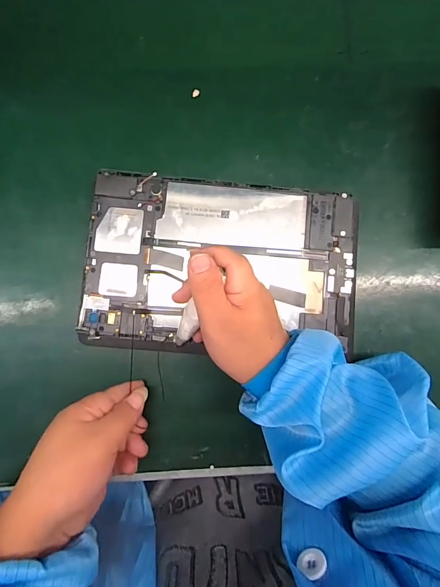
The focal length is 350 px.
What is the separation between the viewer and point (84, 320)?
1.038ft

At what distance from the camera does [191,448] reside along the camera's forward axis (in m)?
0.328

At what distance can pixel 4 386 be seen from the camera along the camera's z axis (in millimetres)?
321

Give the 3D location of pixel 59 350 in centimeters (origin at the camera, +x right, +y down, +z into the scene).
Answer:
(-14.7, 5.2, 32.8)

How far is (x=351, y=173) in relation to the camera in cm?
34.1

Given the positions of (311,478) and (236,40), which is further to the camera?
(236,40)

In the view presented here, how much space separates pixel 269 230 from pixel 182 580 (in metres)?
0.276

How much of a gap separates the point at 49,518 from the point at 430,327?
344 millimetres

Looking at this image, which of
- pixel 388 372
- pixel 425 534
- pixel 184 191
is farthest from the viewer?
pixel 184 191

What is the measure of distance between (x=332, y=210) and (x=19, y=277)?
301 millimetres

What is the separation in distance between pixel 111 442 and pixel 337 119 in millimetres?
362

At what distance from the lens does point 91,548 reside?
0.248 metres

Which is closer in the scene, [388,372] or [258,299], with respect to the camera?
[258,299]

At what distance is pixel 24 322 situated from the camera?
0.331 meters

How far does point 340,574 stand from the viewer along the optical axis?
23.1 cm

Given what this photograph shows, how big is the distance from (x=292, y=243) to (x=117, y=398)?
0.666ft

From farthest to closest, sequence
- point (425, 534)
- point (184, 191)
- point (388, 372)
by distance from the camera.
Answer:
point (184, 191)
point (388, 372)
point (425, 534)

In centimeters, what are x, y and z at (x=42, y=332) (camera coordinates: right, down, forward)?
(-16.5, 3.6, 33.0)

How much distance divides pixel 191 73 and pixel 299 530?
0.413 metres

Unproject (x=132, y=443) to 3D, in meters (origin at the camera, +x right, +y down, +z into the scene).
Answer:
(-0.072, 0.122, 0.298)

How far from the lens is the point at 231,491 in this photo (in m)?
0.335

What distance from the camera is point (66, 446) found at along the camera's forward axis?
10.11 inches

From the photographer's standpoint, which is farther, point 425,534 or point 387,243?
point 387,243
